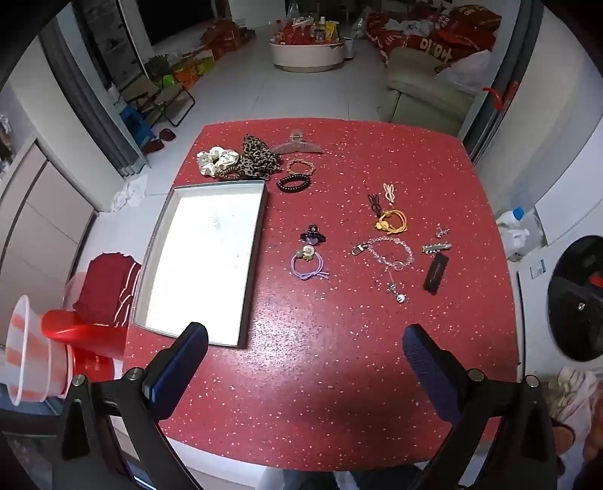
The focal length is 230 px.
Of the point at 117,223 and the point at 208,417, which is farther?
the point at 117,223

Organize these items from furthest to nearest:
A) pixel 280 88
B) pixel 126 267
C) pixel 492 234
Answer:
pixel 280 88 > pixel 126 267 > pixel 492 234

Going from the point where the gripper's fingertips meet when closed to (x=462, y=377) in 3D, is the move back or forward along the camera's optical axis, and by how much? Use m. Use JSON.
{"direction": "back", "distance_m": 0.067}

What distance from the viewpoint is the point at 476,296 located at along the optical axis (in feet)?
1.10

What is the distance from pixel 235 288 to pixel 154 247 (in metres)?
0.19

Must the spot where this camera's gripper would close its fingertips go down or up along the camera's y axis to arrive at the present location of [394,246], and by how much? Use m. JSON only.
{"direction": "up", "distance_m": 0.054}

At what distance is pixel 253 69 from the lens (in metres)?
1.95

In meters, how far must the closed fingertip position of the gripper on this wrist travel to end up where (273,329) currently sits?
0.22

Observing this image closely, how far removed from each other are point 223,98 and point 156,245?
195.2cm

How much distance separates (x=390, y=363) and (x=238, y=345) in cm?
22.3

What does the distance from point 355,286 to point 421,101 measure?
1.10m

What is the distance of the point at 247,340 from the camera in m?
0.33

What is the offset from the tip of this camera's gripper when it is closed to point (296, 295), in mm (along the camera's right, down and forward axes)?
(-12, 24, 226)

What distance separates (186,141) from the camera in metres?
1.41

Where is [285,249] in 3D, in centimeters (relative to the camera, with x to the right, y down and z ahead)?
(-3.2, -1.3, 38.9)

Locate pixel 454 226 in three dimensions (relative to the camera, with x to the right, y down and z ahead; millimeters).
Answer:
(303, -63, 397)

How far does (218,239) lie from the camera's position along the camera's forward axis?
0.40 m

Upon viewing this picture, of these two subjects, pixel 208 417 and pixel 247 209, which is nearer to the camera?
pixel 208 417

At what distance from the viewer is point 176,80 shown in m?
1.56

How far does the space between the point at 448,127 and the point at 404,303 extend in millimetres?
1150

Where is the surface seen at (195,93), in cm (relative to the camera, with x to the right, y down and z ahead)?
(-114.7, -172.3, 179.4)

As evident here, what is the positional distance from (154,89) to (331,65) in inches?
68.80

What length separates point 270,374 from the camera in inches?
12.12

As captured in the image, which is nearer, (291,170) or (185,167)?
(291,170)

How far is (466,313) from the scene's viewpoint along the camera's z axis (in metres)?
0.33

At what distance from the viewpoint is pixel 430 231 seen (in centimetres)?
39.4

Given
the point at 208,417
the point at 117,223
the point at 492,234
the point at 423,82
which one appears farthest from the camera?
the point at 117,223
